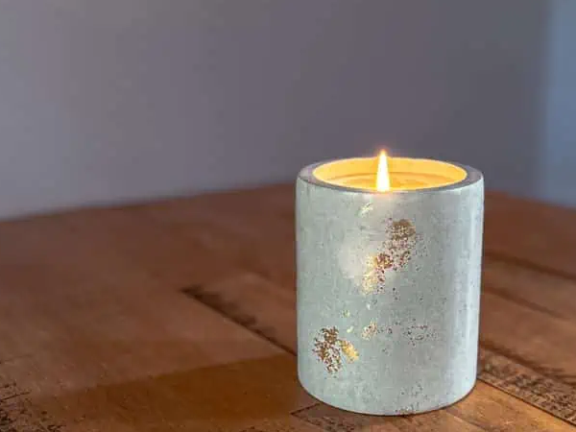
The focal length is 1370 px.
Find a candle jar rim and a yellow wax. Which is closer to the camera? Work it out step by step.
Candle jar rim: pixel (446, 186), depth ≈ 55.6 cm
Yellow wax: pixel (398, 174), depth ≈ 61.5 cm
Comparison: 55.6 < 61.5
Answer: candle jar rim
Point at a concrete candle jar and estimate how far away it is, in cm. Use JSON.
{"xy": [389, 283], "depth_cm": 55.8}
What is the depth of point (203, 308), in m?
0.703
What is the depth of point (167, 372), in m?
0.620
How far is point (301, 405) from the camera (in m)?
0.584
